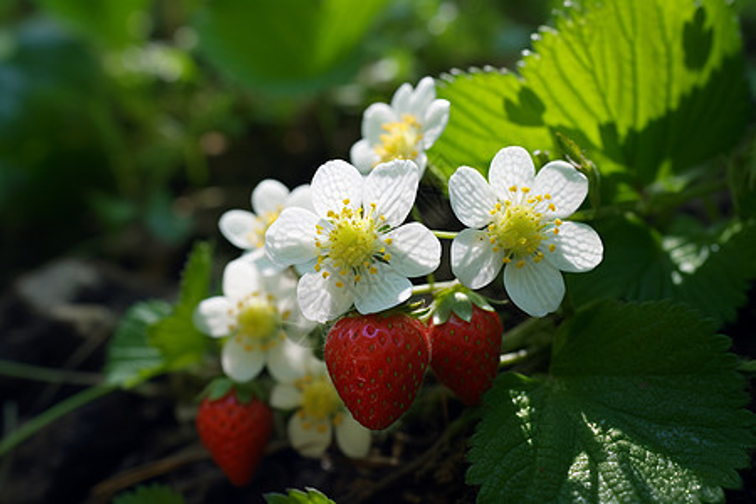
(1) the red strawberry located at x=377, y=365 how wide
Solution: 18 mm
(2) Please check if the yellow flower center located at x=351, y=244's width goes beyond 30 mm.
Solution: no
(3) What's the actual width across the white strawberry flower located at x=355, y=241?
Solution: 26 mm
(4) Determine the distance from the flower petal located at x=392, y=190 to the yellow flower center located at x=351, y=244.
Solution: 11 mm
